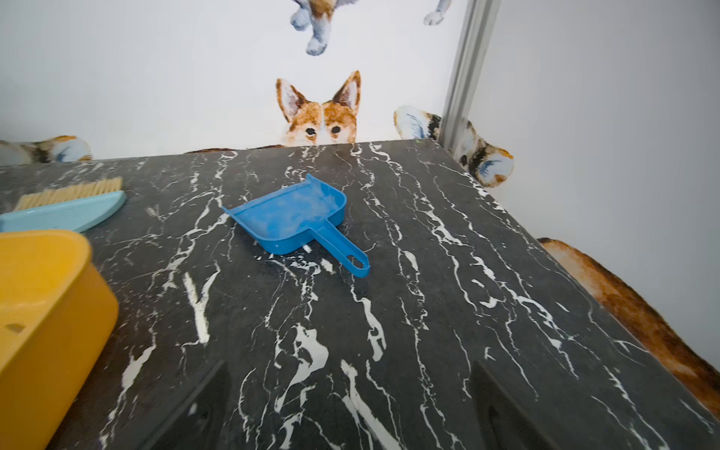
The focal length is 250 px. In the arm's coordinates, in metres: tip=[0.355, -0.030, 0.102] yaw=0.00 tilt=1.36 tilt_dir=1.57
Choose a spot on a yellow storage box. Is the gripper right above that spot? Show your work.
Yellow storage box: at (58, 302)
Where the gripper would land: (348, 446)
Offset right in the image ≈ -0.171 m
Offset up in the image ≈ 0.045 m
Image right, in the arm's axes = (cos(yaw), sin(yaw)) = (cos(0.00), sin(0.00)) = (1.000, 0.000)
Image up, in the arm's axes = (-sin(yaw), cos(yaw)) = (0.000, 1.000)
Move = offset right × image right + offset up × image up = -0.171 × (1.000, 0.000) + 0.045 × (0.000, 1.000) = (-0.171, 0.045) m
New position = tip + move = (0.355, -0.030) + (-0.171, 0.045) = (0.184, 0.015) m
Distance to move = √((-0.171)² + 0.045²) = 0.177 m
Lined up (within 0.02 m)? 0.177 ≥ 0.02, so no
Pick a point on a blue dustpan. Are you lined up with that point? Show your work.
Blue dustpan: at (298, 214)
Where the gripper would land: (348, 446)
Offset right in the image ≈ -0.064 m
Offset up in the image ≈ 0.207 m
Image right, in the arm's axes = (cos(yaw), sin(yaw)) = (cos(0.00), sin(0.00)) = (1.000, 0.000)
Image up, in the arm's axes = (-sin(yaw), cos(yaw)) = (0.000, 1.000)
Move = offset right × image right + offset up × image up = -0.064 × (1.000, 0.000) + 0.207 × (0.000, 1.000) = (-0.064, 0.207) m
New position = tip + move = (0.355, -0.030) + (-0.064, 0.207) = (0.291, 0.177) m
Distance to move = √((-0.064)² + 0.207²) = 0.217 m
Lined up (within 0.02 m)? 0.217 ≥ 0.02, so no
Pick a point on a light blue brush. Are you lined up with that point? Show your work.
Light blue brush: at (73, 208)
Where the gripper would land: (348, 446)
Offset right in the image ≈ -0.344 m
Offset up in the image ≈ 0.212 m
Image right, in the arm's axes = (cos(yaw), sin(yaw)) = (cos(0.00), sin(0.00)) = (1.000, 0.000)
Image up, in the arm's axes = (-sin(yaw), cos(yaw)) = (0.000, 1.000)
Move = offset right × image right + offset up × image up = -0.344 × (1.000, 0.000) + 0.212 × (0.000, 1.000) = (-0.344, 0.212) m
New position = tip + move = (0.355, -0.030) + (-0.344, 0.212) = (0.011, 0.182) m
Distance to move = √((-0.344)² + 0.212²) = 0.404 m
Lined up (within 0.02 m)? 0.404 ≥ 0.02, so no
